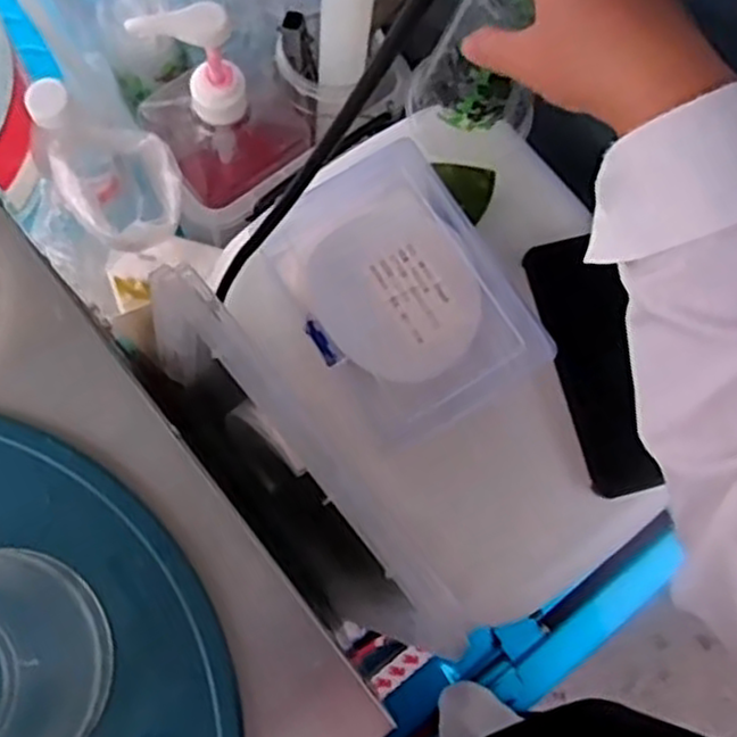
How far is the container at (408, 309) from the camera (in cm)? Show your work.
Opposite edges: (322, 185), (475, 405)
Actual size ≈ 16.4 cm
Size in pixels = √((475 − 322)² + (405 − 185)²) = 268 px
Focal length ≈ 810 px
Depth = focal length × actual size / size in pixels = 810 × 16.4 / 268 = 49.6 cm
